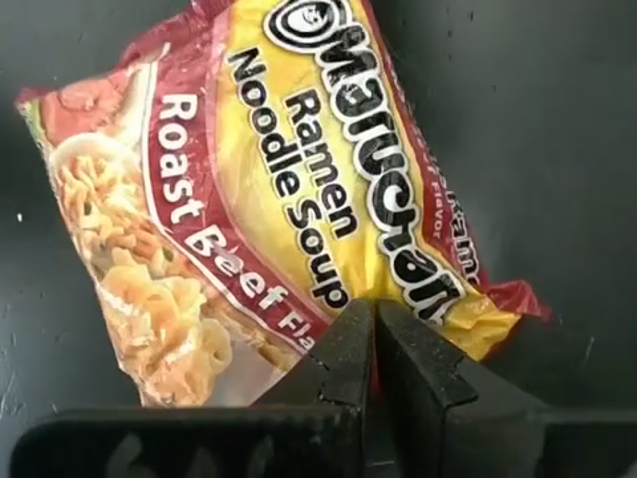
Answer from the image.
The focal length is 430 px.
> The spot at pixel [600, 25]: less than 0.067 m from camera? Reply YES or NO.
NO
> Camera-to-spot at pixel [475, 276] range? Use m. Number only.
0.106
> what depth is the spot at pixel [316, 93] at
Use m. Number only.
0.110
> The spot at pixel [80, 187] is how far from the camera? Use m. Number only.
0.117
